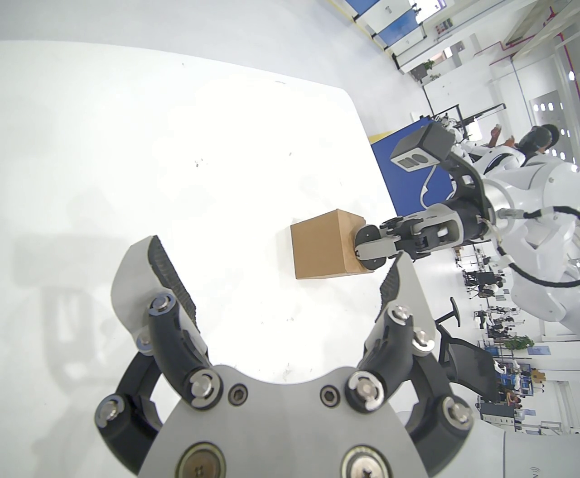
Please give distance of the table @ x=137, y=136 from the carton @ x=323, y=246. around 9.2 in
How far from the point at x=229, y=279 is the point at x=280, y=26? around 106.5 in
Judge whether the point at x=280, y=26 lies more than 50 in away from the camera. yes
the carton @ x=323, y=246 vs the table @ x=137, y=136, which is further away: the carton
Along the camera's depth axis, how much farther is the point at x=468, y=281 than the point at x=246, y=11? around 145.5 in
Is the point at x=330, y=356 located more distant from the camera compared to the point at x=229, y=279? yes
